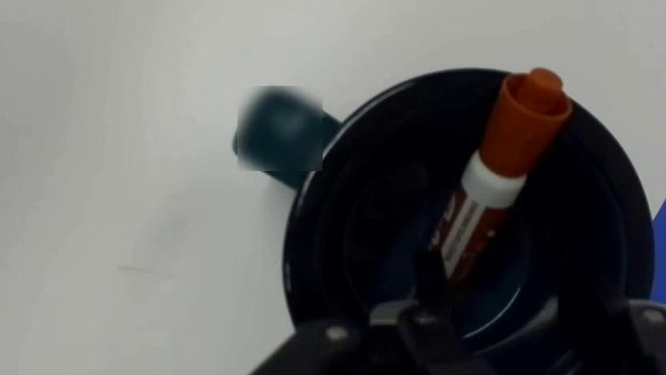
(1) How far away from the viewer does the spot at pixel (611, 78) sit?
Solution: 25.1cm
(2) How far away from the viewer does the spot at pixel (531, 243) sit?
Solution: 19.7cm
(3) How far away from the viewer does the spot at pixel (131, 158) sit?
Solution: 25.2cm
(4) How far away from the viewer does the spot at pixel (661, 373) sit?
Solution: 9.1cm
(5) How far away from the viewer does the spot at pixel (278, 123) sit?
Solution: 17.1cm
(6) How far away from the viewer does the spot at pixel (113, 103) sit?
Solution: 25.4cm
